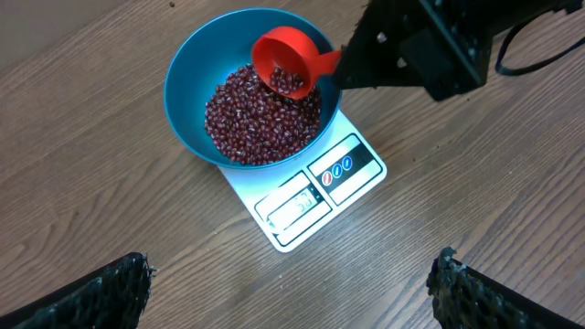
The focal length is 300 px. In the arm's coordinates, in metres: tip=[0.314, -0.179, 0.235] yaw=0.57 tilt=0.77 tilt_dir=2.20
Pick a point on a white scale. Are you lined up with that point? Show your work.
White scale: pixel (295, 193)
Going straight down, the gripper lands at: (304, 264)
Gap right in the picture ≈ -0.010 m
Gap up in the picture ≈ 0.074 m
Picture right, in the arm's axes = (cos(yaw), sin(yaw)) = (cos(0.57), sin(0.57)) = (0.842, 0.540)
Picture up, in the arm's axes = (-sin(yaw), cos(yaw)) = (-0.540, 0.842)
Move = gap right * picture right + gap up * picture up = -0.010 * (0.842, 0.540) + 0.074 * (-0.540, 0.842) = (-0.048, 0.057) m
New position = tip + move = (0.314, -0.179) + (-0.048, 0.057) = (0.266, -0.122) m
Length of the move = sqrt((-0.048)^2 + 0.057^2) = 0.075 m
Lined up (within 0.02 m)? 0.075 >= 0.02, so no
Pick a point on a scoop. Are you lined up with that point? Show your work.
Scoop: pixel (285, 49)
Going straight down, the gripper lands at: (304, 264)
Gap right in the picture ≈ -0.015 m
Gap up in the picture ≈ 0.176 m
Picture right, in the arm's axes = (cos(yaw), sin(yaw)) = (cos(0.57), sin(0.57)) = (0.842, 0.540)
Picture up, in the arm's axes = (-sin(yaw), cos(yaw)) = (-0.540, 0.842)
Move = gap right * picture right + gap up * picture up = -0.015 * (0.842, 0.540) + 0.176 * (-0.540, 0.842) = (-0.108, 0.140) m
New position = tip + move = (0.314, -0.179) + (-0.108, 0.140) = (0.206, -0.039) m
Length of the move = sqrt((-0.108)^2 + 0.140^2) = 0.177 m
Lined up (within 0.02 m)? 0.177 >= 0.02, so no
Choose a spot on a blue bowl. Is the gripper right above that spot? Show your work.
Blue bowl: pixel (214, 51)
Going straight down, the gripper lands at: (304, 264)
Gap right in the picture ≈ -0.097 m
Gap up in the picture ≈ 0.216 m
Picture right, in the arm's axes = (cos(yaw), sin(yaw)) = (cos(0.57), sin(0.57)) = (0.842, 0.540)
Picture up, in the arm's axes = (-sin(yaw), cos(yaw)) = (-0.540, 0.842)
Move = gap right * picture right + gap up * picture up = -0.097 * (0.842, 0.540) + 0.216 * (-0.540, 0.842) = (-0.198, 0.129) m
New position = tip + move = (0.314, -0.179) + (-0.198, 0.129) = (0.116, -0.050) m
Length of the move = sqrt((-0.198)^2 + 0.129^2) = 0.236 m
Lined up (within 0.02 m)? 0.236 >= 0.02, so no
